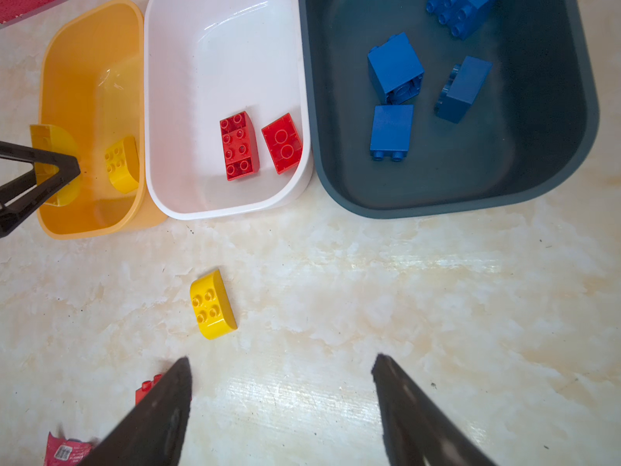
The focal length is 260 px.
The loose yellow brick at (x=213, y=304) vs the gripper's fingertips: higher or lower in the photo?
higher

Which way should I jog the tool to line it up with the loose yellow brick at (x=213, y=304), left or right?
left

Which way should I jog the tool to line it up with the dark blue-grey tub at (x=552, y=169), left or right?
right

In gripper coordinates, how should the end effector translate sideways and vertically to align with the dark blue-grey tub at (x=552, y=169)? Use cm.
right 16 centimetres / up 4 centimetres

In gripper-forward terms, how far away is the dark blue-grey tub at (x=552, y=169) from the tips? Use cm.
9 centimetres

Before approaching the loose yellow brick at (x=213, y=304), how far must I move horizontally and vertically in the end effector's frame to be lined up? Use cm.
left 7 centimetres / down 10 centimetres

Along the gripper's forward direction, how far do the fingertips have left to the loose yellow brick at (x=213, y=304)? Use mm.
144 millimetres

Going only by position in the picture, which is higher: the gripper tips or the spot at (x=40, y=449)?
the gripper tips

